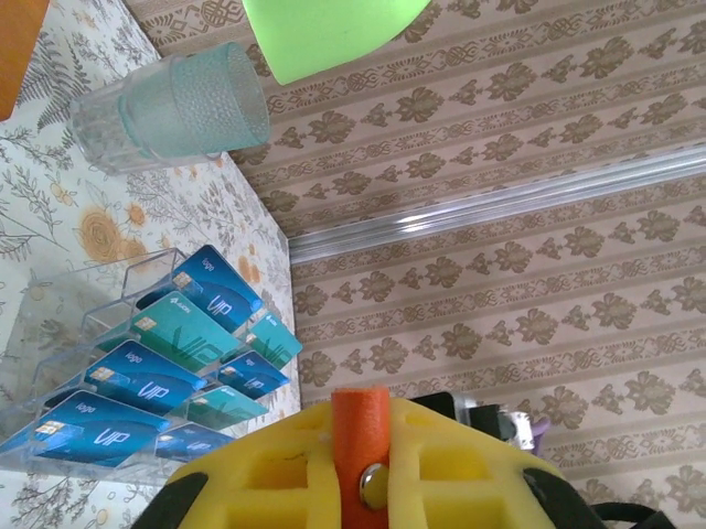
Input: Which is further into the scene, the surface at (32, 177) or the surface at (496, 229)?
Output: The surface at (496, 229).
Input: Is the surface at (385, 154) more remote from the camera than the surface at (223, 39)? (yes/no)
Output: Yes.
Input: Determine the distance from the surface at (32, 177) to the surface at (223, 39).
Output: Around 30.9 cm.
